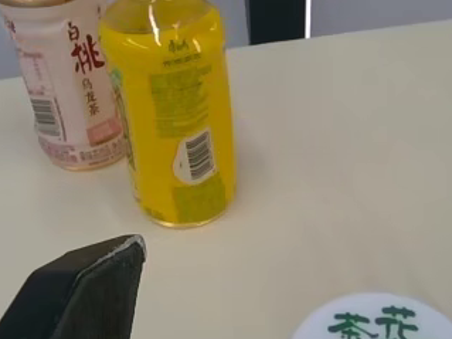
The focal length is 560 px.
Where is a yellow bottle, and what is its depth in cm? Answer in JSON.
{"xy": [160, 31], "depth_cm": 25.7}
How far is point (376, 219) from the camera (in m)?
0.331
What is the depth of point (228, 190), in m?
0.331
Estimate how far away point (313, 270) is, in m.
0.302
